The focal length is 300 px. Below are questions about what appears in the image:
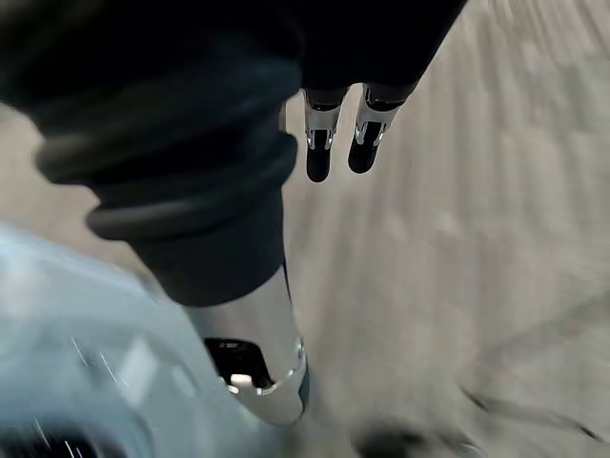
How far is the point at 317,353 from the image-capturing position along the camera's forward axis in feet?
1.975

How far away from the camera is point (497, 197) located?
0.624 metres

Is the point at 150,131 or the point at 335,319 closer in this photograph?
the point at 150,131

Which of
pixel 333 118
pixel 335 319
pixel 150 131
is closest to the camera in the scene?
pixel 150 131

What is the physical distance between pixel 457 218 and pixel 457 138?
22.4 centimetres

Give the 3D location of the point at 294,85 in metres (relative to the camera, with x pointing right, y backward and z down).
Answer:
(0.001, -0.073, -0.038)

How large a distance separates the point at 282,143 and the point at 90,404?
332mm

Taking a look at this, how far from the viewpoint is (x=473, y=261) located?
22.96 inches

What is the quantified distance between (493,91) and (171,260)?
0.944m

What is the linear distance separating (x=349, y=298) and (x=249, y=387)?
49.0 centimetres

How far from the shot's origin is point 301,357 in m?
0.177

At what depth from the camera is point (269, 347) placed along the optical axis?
15.0 cm

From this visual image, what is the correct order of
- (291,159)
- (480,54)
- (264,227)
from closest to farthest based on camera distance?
(291,159)
(264,227)
(480,54)

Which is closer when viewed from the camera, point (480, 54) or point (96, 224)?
point (96, 224)

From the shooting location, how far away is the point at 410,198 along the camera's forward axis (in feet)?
2.268

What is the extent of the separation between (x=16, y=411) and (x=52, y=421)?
0.104 feet

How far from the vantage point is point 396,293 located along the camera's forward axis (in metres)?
0.604

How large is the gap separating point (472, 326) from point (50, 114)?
0.625m

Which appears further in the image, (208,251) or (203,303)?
(203,303)

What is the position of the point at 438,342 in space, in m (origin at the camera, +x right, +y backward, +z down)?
(0.267, -0.541, 0.176)

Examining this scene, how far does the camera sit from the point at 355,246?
2.240 feet

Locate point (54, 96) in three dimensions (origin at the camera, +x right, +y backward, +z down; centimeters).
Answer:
(-5.8, -7.5, -3.6)

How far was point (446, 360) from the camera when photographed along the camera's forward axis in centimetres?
52.5
